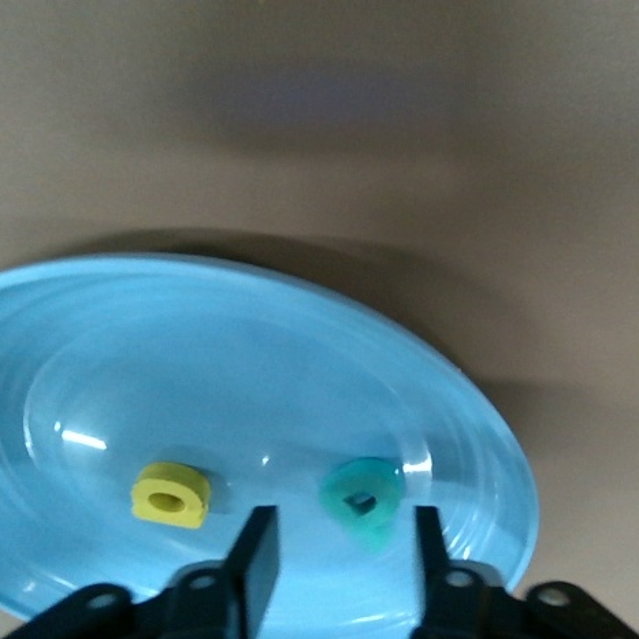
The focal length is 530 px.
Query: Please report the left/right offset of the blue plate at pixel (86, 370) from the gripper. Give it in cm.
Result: left: 7.5cm
